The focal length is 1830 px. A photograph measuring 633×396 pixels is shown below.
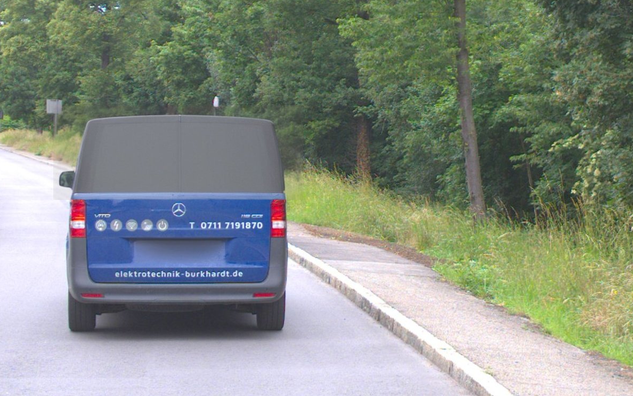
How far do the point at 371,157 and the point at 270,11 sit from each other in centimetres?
660

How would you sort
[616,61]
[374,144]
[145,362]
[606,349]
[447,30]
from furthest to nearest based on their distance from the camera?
[374,144] → [447,30] → [616,61] → [606,349] → [145,362]

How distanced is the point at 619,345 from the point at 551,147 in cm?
2680

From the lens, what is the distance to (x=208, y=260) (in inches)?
569

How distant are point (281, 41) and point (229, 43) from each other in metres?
2.25

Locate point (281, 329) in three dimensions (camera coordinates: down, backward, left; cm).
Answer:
(106, -1482, 29)

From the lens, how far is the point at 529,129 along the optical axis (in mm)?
43254

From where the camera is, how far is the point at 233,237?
14.5m

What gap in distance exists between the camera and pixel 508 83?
46.7 m

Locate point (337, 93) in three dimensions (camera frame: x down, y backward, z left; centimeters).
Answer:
(-382, -6705, -75)

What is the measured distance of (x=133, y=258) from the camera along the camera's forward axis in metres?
14.5

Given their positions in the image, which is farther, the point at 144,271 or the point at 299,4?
the point at 299,4

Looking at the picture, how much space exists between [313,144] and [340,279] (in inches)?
1846

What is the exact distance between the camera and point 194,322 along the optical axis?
15248 millimetres

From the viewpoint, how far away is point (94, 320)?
49.8 ft

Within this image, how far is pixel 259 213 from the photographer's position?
14.5 m

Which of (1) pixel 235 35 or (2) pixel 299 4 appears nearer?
(2) pixel 299 4

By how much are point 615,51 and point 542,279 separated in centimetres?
302

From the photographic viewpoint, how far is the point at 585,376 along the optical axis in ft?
38.3

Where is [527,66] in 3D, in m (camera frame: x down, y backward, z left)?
(-3.09, -43.14, -4.99)

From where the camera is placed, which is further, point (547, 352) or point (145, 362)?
point (547, 352)

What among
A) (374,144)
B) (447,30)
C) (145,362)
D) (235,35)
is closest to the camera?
(145,362)

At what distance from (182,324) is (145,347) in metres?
2.06
